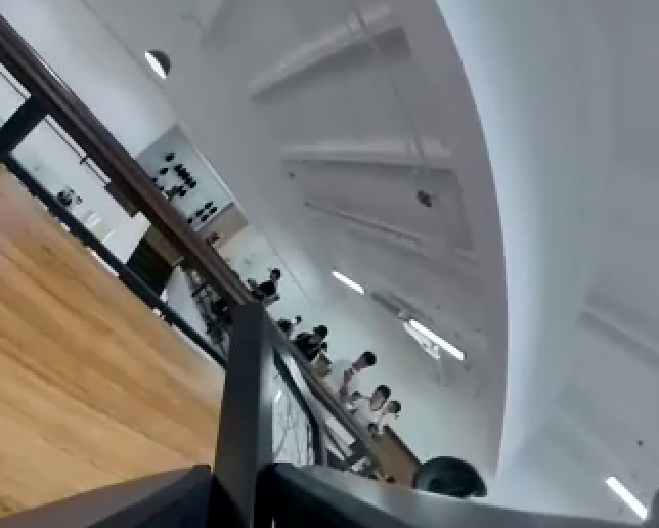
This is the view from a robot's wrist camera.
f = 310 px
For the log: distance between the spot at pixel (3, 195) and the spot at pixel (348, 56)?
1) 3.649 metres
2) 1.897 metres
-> 1
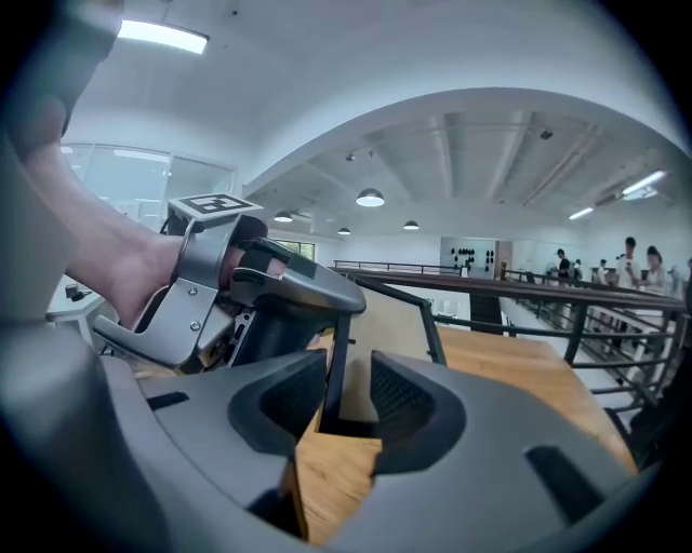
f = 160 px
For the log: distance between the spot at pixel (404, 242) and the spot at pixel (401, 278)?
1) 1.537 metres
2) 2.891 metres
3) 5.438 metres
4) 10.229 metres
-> 3
